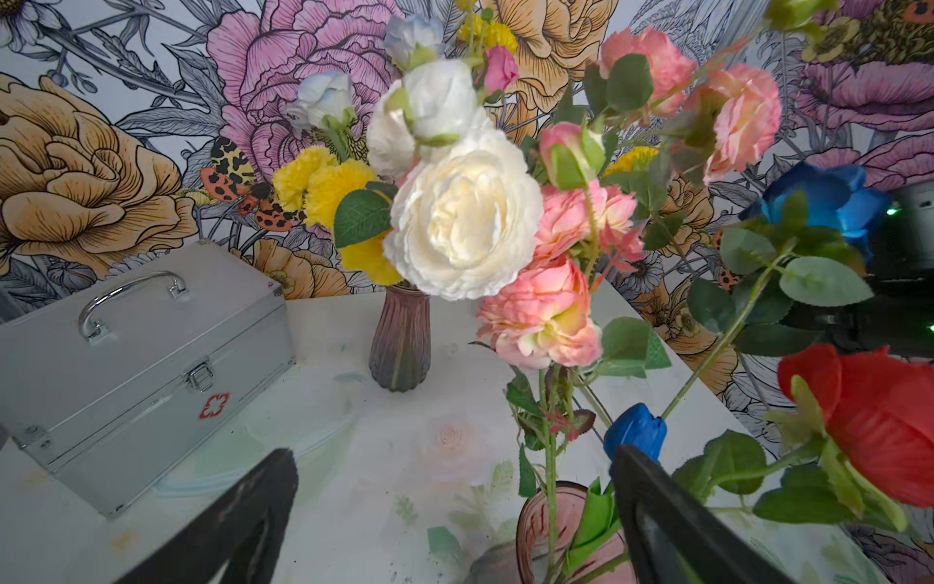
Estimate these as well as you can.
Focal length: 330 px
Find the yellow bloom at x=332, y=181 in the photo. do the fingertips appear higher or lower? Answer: The fingertips are lower in the photo.
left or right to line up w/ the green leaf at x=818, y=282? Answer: Looks like right.
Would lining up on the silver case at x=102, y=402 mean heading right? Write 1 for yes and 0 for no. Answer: 0
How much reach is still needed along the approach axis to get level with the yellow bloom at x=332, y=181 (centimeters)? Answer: I'd say 22.9 centimeters.
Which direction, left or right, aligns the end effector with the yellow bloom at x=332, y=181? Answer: Should be left.
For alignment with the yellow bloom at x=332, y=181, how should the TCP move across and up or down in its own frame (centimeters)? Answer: It's 10.8 centimeters to the left and 3.3 centimeters up.
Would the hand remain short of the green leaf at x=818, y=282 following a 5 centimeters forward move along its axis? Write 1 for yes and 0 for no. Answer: 1
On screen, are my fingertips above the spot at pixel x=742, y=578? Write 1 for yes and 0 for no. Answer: 1.
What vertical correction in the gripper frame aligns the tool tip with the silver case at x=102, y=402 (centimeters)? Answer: The gripper's vertical error to the silver case at x=102, y=402, expressed in its own frame, is 14.1 centimeters down.
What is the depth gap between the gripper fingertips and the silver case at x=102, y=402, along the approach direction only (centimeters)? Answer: Something like 16.0 centimeters.
